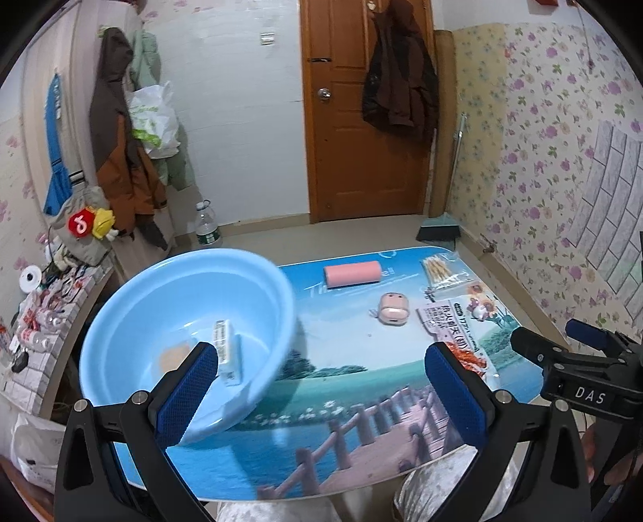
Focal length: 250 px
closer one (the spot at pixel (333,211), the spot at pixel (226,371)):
The spot at pixel (226,371).
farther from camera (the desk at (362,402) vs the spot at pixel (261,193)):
The spot at pixel (261,193).
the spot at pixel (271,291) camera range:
26.3 cm.
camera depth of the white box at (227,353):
23.0 cm.
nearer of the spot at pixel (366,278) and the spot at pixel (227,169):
The spot at pixel (366,278).
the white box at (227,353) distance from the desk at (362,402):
14.8 cm.
